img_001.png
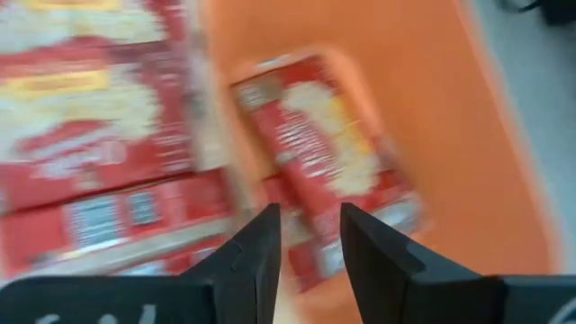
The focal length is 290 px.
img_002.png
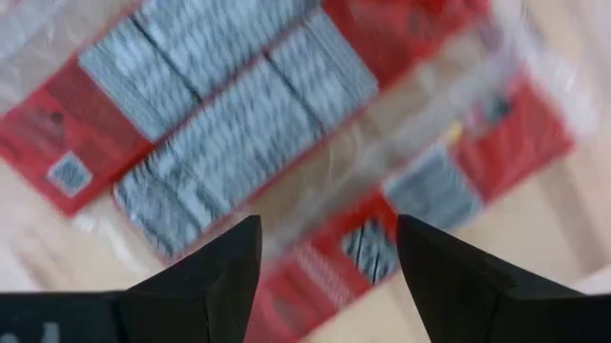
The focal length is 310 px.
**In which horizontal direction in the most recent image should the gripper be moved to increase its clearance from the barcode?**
right

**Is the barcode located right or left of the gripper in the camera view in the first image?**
left

